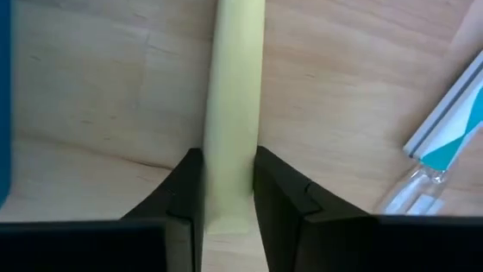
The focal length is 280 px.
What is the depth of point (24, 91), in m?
0.083
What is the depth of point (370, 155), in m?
0.102
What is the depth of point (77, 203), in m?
0.100
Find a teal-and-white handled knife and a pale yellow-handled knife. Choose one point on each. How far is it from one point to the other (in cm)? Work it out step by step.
Teal-and-white handled knife: at (447, 123), depth ≈ 9.9 cm
Pale yellow-handled knife: at (233, 91), depth ≈ 8.4 cm
Offset in the image plane ≈ 7.9 cm
Depth offset = 9.9 - 8.4 = 1.5 cm
Total distance = sqrt(offset in the image plane^2 + depth offset^2) = sqrt(7.9^2 + 1.5^2) = 8.0 cm
